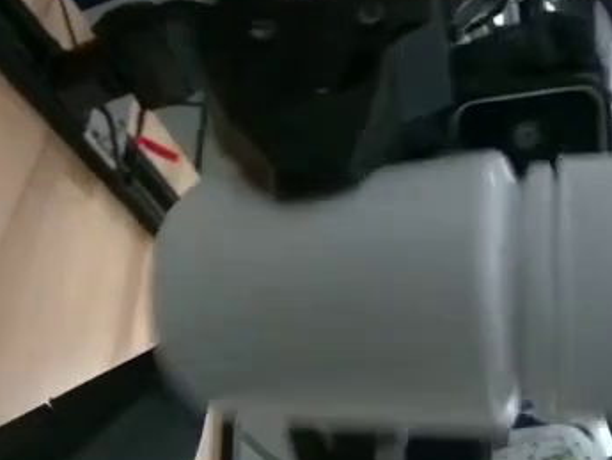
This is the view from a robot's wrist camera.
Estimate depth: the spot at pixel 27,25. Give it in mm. Roughly 550 mm.
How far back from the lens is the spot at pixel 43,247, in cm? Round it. Roughly 51 cm.
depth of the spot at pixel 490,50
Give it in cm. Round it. Roughly 16 cm.
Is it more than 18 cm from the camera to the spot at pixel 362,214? No.
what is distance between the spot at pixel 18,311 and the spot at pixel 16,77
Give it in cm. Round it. Roughly 21 cm.
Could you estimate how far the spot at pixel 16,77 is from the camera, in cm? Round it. Roughly 53 cm.
